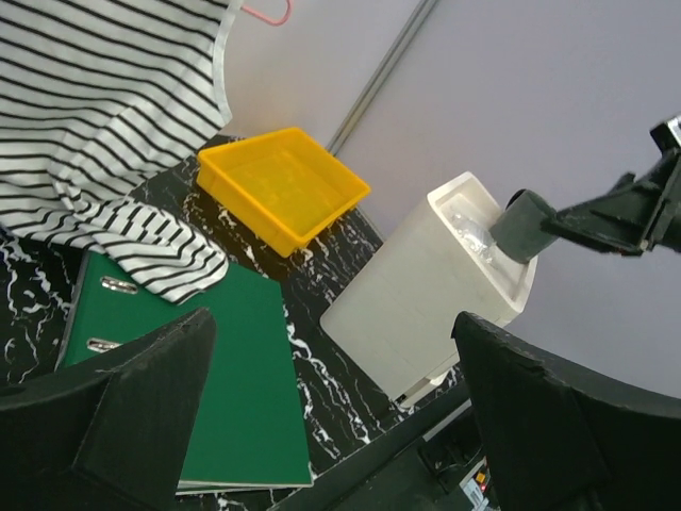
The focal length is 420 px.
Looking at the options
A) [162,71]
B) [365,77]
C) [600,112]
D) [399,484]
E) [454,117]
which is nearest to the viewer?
[162,71]

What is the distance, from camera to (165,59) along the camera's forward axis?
17.23 inches

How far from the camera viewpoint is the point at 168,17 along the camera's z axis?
41.0 centimetres

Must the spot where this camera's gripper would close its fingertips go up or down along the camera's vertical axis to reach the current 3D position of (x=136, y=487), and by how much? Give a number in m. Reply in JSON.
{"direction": "down", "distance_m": 0.030}

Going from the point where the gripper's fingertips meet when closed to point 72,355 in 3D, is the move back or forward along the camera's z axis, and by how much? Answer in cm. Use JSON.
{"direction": "forward", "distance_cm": 22.4}

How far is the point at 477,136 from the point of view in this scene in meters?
0.935

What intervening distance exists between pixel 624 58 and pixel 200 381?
925 mm

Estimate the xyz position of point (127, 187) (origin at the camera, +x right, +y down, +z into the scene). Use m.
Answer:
(-0.258, -0.086, 0.495)

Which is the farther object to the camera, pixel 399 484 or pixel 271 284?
pixel 271 284

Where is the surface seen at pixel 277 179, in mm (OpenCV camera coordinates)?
(-144, -178, 921)

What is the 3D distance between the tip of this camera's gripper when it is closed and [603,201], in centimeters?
38.0

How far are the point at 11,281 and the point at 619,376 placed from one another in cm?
100.6

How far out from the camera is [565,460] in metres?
0.080

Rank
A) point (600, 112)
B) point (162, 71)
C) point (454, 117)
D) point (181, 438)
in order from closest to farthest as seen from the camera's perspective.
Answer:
point (181, 438) → point (162, 71) → point (600, 112) → point (454, 117)

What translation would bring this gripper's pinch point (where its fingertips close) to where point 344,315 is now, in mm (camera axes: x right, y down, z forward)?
(5, 71, 521)

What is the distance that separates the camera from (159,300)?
477mm

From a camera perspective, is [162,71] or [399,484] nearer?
[162,71]

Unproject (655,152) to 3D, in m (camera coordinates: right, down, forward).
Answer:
(0.563, -0.191, 0.735)

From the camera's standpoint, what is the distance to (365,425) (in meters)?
0.599

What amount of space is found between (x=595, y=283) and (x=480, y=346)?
2.736ft

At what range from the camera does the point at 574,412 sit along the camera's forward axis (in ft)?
0.252

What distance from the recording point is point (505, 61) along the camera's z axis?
876 mm

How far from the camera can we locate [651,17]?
71.7cm

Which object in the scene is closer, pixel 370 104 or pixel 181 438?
pixel 181 438

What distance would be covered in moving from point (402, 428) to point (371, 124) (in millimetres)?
782

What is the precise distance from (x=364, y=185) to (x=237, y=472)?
2.378 ft

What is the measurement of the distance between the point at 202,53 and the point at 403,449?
0.576 metres
